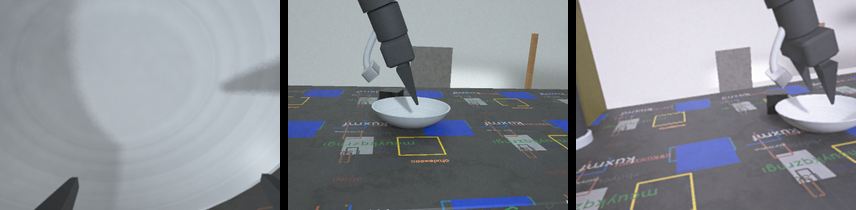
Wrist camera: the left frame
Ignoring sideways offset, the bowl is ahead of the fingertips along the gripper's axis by 43mm.
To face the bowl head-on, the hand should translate 11mm left and 19mm up.
